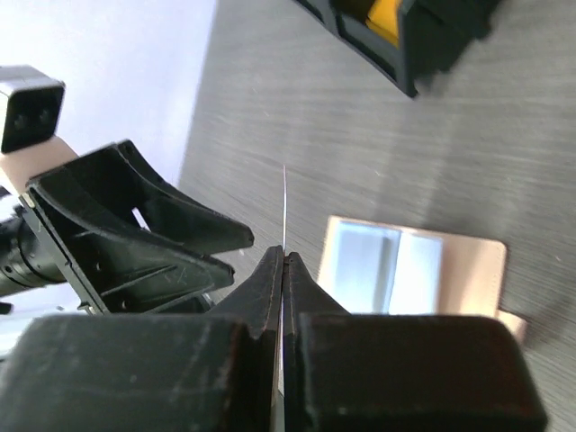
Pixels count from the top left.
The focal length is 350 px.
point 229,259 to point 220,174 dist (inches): 5.6
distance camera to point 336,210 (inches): 13.3
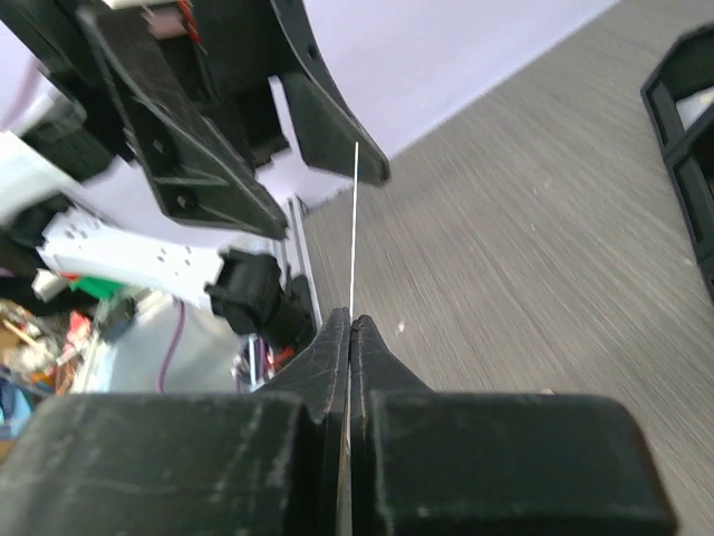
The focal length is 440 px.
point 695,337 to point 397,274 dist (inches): 12.3
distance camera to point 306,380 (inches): 3.4
